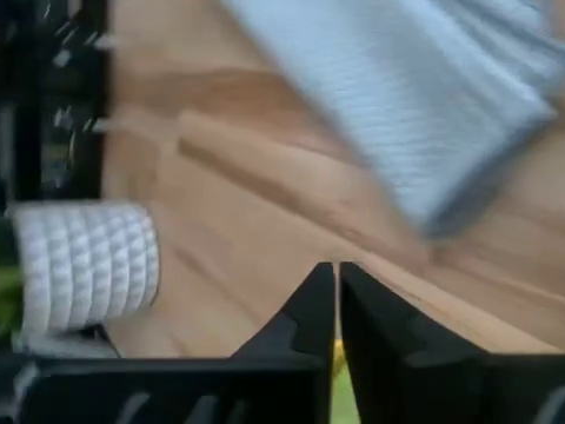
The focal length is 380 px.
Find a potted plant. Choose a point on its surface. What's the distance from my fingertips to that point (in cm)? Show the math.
Where the fingertips would meet: pixel (338, 278), depth ≈ 10.9 cm
Potted plant: pixel (55, 271), depth ≈ 33.2 cm
Ahead = object depth − fingertip depth = 33.2 − 10.9 = 22.3 cm
Right of the fingertips ≈ -22.6 cm
Down from the fingertips ≈ 3.2 cm
Straight-line distance = √(ahead² + right² + down²) = √(22.3² + (-22.6)² + 3.2²) = 31.9 cm
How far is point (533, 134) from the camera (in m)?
0.154
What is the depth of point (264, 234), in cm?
28.1
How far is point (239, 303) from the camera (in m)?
0.309
